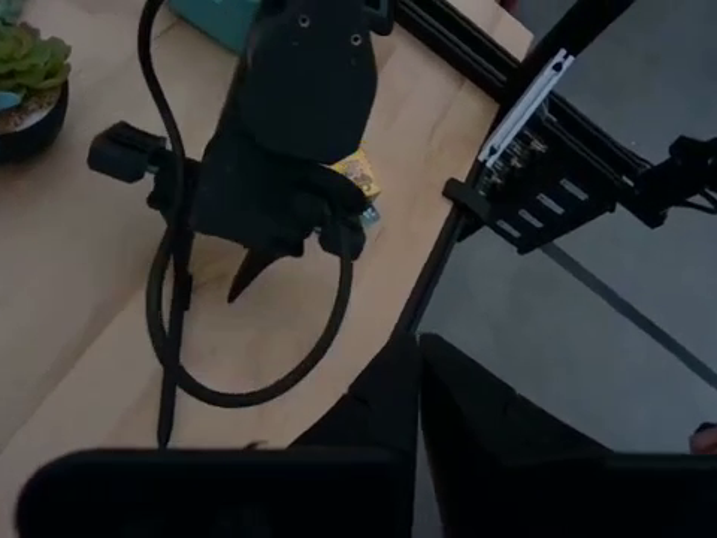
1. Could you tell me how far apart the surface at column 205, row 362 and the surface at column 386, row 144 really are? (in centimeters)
29.5 centimeters
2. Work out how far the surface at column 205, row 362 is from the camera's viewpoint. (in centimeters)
37.5 centimeters
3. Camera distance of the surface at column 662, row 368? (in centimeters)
188.4 centimeters
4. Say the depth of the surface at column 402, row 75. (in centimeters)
57.5 centimeters
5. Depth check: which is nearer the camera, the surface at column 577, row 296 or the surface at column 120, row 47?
the surface at column 120, row 47
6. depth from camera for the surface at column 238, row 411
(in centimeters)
37.2 centimeters
